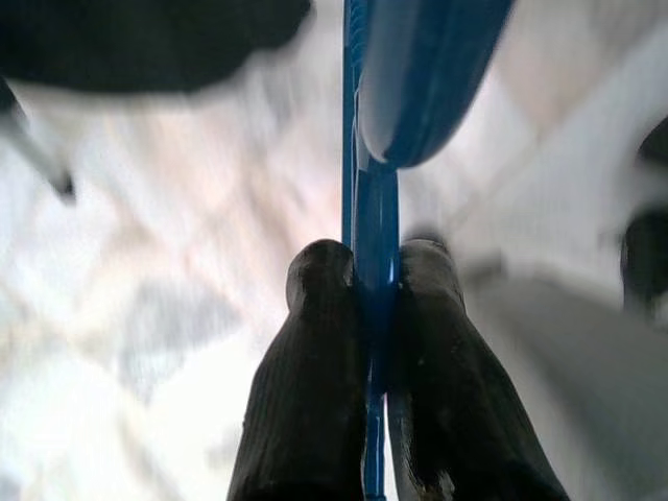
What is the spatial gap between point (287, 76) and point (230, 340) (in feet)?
1.356

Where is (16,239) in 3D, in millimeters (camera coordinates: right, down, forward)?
(-545, -21, 708)

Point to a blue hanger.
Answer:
(371, 209)

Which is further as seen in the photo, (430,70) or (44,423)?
(44,423)

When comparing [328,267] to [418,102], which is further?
[328,267]

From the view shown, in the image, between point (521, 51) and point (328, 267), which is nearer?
point (328, 267)

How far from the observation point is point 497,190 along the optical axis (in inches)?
22.67

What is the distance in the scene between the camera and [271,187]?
625mm

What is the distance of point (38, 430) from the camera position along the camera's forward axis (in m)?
0.766

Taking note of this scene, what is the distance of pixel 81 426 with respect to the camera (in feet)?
2.452

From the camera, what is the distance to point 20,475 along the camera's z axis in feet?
2.579

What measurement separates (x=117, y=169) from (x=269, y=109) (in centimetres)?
26.7

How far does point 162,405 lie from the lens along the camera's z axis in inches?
27.99

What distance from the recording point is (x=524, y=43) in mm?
550

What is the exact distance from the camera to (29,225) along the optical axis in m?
0.700

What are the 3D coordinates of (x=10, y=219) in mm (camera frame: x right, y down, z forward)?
(-550, -55, 703)

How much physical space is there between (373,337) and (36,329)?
0.852 m

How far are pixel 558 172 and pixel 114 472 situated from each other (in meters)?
0.886
